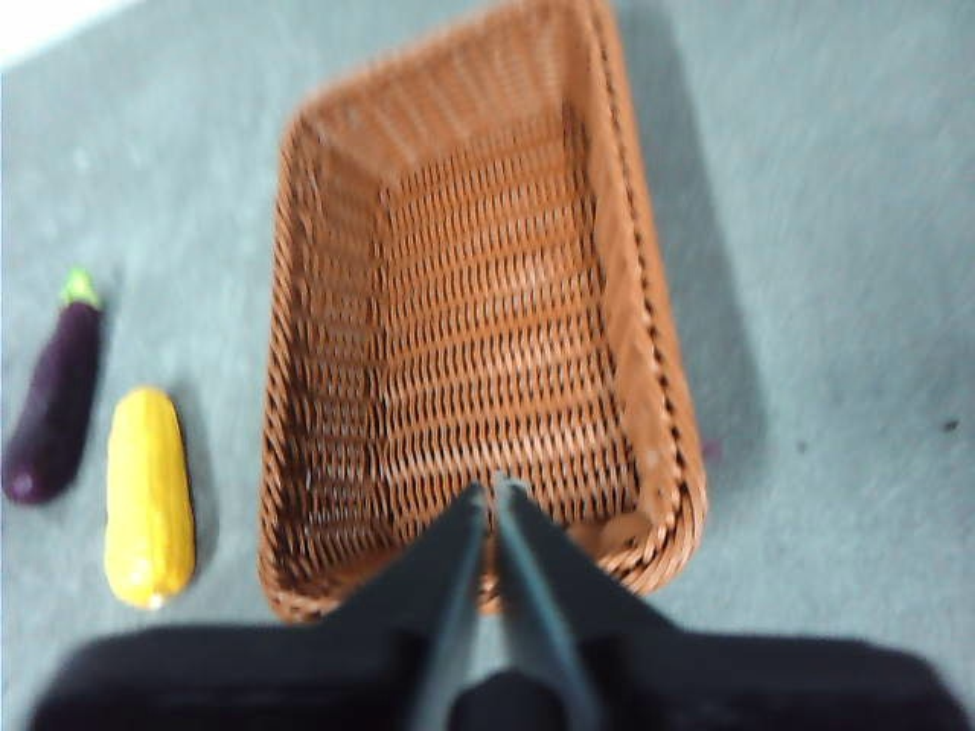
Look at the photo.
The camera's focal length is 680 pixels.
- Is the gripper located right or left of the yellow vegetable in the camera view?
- Right
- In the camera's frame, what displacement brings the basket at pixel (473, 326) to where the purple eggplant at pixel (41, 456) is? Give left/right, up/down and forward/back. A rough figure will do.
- Left by 0.28 meters, down by 0.08 meters, forward by 0.08 meters
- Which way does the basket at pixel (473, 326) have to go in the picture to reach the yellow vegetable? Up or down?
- Down
